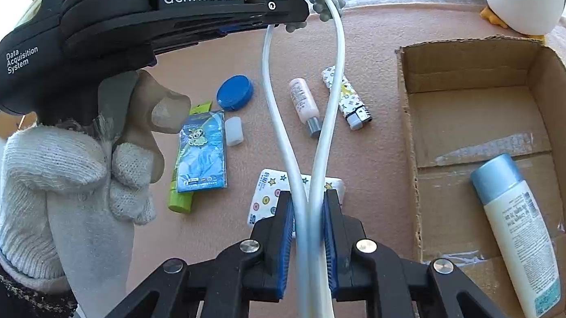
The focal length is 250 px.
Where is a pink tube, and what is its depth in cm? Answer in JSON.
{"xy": [304, 105], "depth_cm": 25.3}
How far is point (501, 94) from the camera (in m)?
0.20
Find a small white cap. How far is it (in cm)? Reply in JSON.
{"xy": [233, 131], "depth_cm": 27.9}
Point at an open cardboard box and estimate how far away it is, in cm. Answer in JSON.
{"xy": [407, 115], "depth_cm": 16.1}
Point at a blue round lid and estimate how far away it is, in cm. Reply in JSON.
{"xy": [235, 93], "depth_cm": 30.4}
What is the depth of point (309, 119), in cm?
24.8
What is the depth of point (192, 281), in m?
0.06
